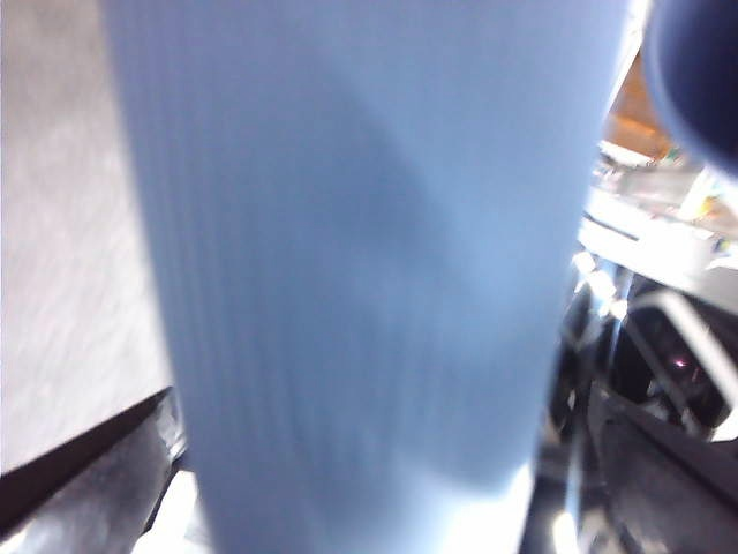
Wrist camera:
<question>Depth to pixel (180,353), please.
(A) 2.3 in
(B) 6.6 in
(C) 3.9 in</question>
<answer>C</answer>
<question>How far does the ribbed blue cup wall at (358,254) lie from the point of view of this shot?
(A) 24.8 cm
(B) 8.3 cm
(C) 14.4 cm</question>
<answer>B</answer>
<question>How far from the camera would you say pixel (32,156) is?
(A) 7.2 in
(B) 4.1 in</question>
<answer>A</answer>
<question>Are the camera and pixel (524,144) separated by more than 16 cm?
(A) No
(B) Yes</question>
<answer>A</answer>
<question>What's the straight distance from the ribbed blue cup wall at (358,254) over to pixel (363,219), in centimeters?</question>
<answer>0.6 cm</answer>
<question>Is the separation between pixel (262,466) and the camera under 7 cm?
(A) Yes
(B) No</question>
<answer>B</answer>
